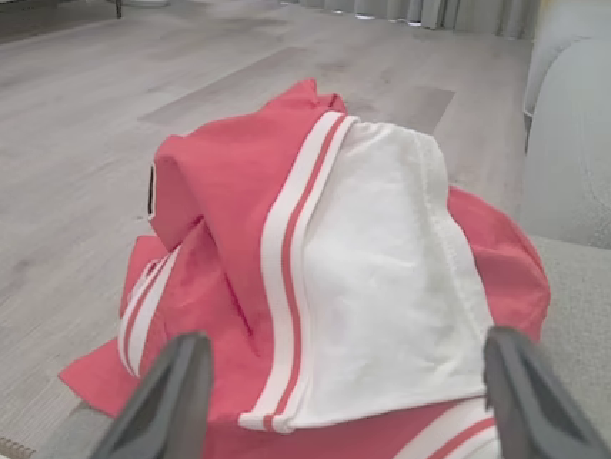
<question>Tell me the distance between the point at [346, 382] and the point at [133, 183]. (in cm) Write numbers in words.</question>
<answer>One hundred thirty-two centimetres</answer>
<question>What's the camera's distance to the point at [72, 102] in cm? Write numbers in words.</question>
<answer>One hundred ninety-seven centimetres</answer>
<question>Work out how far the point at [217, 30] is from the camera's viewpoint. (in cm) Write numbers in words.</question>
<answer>Three hundred nine centimetres</answer>
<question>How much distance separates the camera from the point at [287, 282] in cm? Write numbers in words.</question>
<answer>Twenty-six centimetres</answer>
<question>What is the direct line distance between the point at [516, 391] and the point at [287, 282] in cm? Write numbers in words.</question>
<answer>Eighteen centimetres</answer>
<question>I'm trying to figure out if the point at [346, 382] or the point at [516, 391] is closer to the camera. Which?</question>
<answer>The point at [516, 391]</answer>
